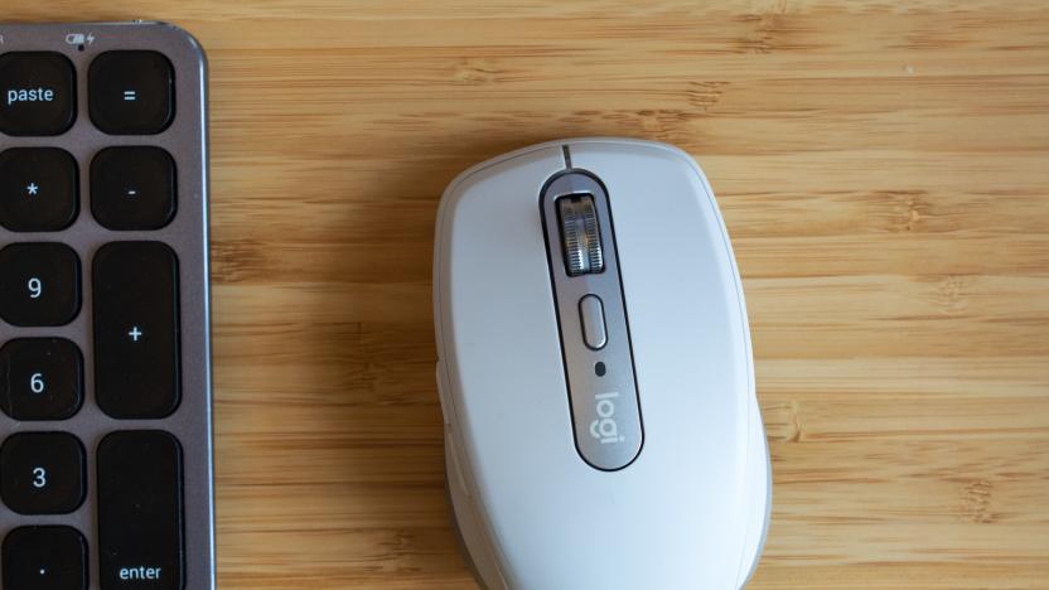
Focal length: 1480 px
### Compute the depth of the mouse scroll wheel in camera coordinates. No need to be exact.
approximately 11 inches

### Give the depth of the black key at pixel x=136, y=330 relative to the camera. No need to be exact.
approximately 12 inches

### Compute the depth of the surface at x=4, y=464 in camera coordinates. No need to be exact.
approximately 11 inches

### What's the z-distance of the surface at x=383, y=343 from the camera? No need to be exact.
approximately 12 inches

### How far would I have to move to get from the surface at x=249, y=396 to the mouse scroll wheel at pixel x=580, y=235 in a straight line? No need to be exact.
approximately 3 inches

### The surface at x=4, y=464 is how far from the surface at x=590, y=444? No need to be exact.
approximately 5 inches

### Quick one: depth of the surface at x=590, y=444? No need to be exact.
approximately 11 inches

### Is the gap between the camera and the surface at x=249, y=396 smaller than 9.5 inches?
no

